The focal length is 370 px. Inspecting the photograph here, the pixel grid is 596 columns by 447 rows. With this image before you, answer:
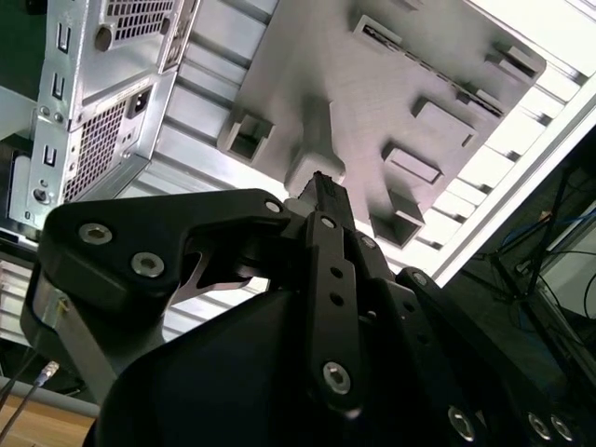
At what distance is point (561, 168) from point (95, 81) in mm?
1385

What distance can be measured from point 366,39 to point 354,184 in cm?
13.5

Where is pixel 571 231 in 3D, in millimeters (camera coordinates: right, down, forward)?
(901, 34, 1197)

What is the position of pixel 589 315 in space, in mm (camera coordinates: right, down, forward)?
(1122, 360, 1395)

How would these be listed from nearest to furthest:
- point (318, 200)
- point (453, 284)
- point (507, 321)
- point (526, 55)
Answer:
point (318, 200), point (526, 55), point (453, 284), point (507, 321)

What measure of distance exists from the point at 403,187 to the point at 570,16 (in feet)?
0.608

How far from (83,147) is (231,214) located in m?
0.183

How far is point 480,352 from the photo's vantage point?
9.2cm

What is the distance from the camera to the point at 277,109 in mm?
331

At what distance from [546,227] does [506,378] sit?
4.376ft

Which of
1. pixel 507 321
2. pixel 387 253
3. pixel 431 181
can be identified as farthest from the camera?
pixel 507 321

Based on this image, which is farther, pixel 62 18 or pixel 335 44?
pixel 335 44

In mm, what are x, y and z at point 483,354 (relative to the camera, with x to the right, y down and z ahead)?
(47, 33, 92)

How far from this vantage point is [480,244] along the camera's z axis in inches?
15.97

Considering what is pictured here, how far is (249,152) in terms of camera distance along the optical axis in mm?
324

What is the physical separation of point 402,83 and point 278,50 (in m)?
0.109

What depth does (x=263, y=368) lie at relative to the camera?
0.225 feet

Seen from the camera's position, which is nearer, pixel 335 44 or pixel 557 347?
pixel 335 44

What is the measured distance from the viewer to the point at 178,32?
27.0 centimetres

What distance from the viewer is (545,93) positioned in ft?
1.047

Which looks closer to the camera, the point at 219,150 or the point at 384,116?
the point at 384,116

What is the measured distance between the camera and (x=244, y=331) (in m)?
0.075

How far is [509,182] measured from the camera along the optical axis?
0.364 meters
